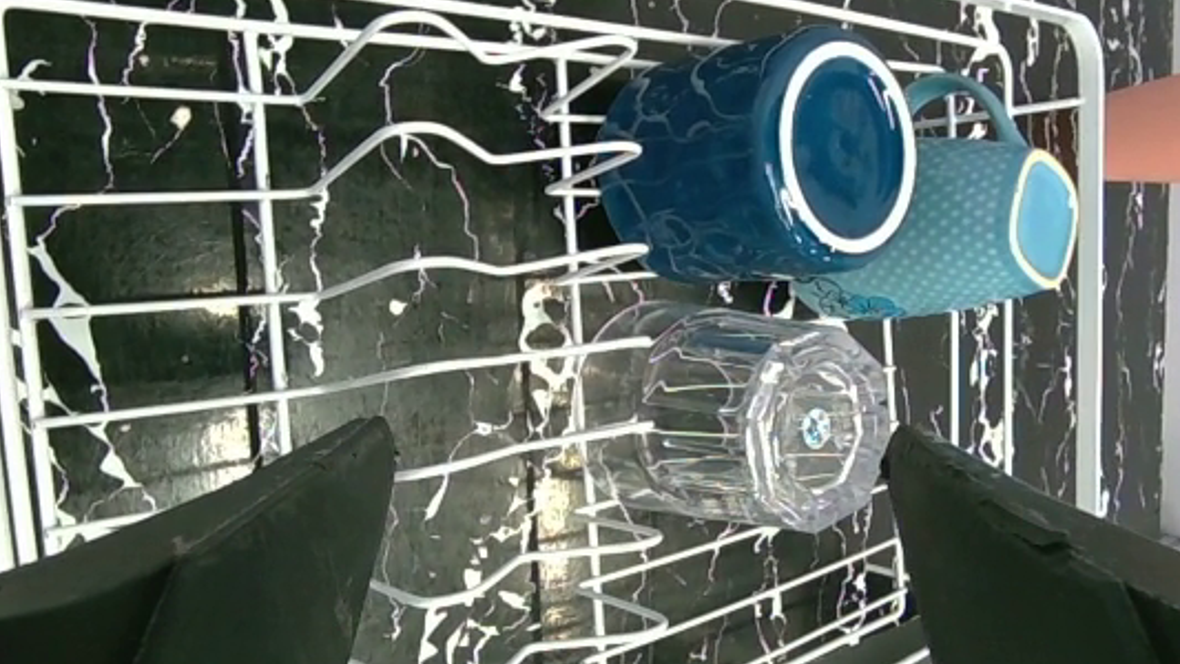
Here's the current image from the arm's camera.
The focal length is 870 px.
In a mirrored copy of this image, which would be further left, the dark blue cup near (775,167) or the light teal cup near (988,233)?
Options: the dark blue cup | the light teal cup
the light teal cup
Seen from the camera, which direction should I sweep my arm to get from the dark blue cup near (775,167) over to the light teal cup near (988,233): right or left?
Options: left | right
right
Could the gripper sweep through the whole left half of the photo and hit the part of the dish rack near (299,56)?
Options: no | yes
yes
